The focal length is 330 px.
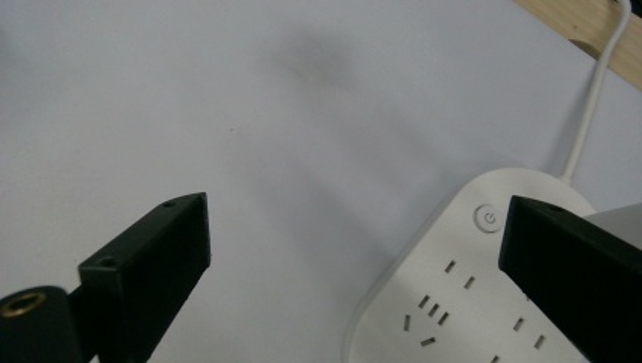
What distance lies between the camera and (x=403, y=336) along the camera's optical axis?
165 mm

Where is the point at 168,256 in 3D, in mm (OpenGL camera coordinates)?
(-34, -17, -74)

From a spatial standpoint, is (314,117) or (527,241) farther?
(314,117)

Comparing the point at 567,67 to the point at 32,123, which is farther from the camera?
the point at 567,67

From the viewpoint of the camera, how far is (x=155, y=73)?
0.244 metres

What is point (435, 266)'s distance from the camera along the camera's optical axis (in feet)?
0.578

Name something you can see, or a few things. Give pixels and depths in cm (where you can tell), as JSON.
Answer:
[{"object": "white cable", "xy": [598, 91]}, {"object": "round power button", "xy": [488, 218], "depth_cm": 18.4}]

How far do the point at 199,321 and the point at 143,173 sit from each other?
104mm

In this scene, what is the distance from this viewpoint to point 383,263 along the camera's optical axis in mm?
205

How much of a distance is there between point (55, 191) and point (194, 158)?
3.65 inches

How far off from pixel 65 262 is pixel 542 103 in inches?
13.46

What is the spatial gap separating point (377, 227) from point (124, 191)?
16.8 centimetres

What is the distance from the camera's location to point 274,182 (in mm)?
220

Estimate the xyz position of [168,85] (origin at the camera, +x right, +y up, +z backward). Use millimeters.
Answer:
(-112, 71, -241)

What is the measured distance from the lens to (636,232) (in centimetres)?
11.6

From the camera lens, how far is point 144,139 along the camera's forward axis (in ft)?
0.748

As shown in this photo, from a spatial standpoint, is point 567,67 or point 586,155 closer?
point 586,155

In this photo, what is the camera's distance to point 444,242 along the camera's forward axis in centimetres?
18.0
